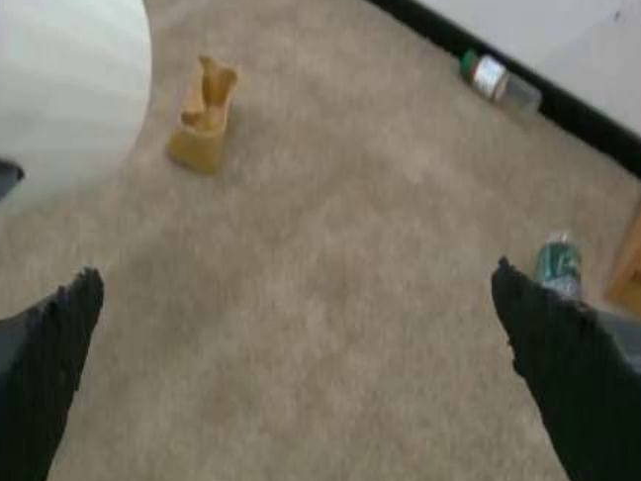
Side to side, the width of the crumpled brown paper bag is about 0.074 meters.
